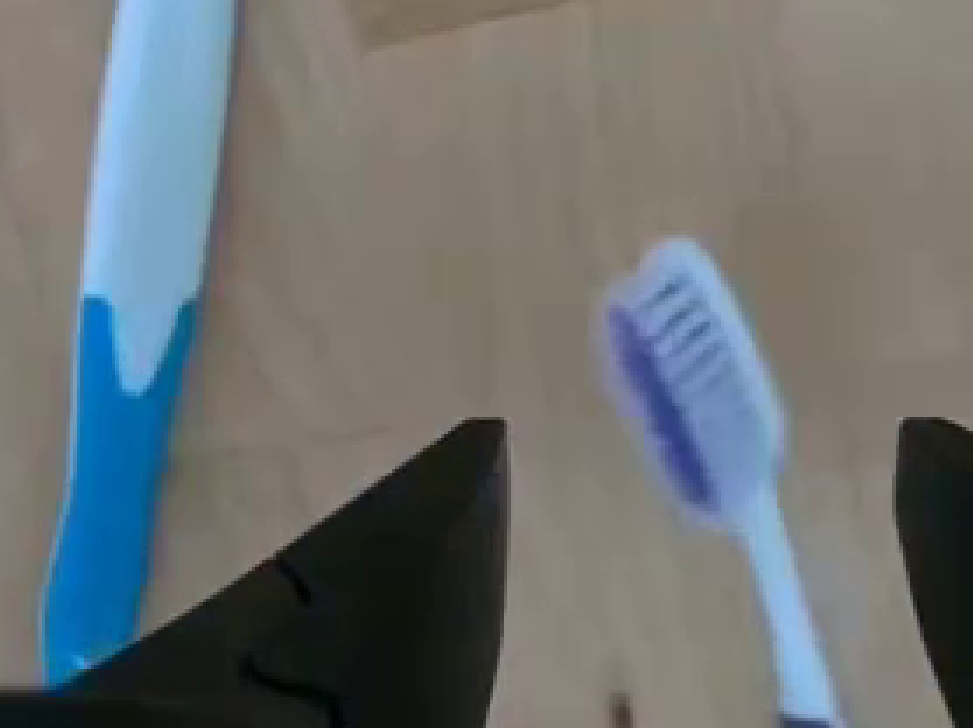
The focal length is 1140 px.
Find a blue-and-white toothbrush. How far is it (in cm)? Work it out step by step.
Position in the image: (141, 190)
Edges: (86, 216), (211, 233)
Size in pixels = sqrt((211 - 86)^2 + (233 - 216)^2) = 126 px
Real size ≈ 1.4 cm
Depth = focal length * real size / size in pixels = 1140 * 1.4 / 126 = 12.7 cm
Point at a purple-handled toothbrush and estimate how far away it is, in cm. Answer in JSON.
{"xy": [719, 491], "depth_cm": 14.5}
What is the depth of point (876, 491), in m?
0.14
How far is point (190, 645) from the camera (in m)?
0.06
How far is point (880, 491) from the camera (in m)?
0.14
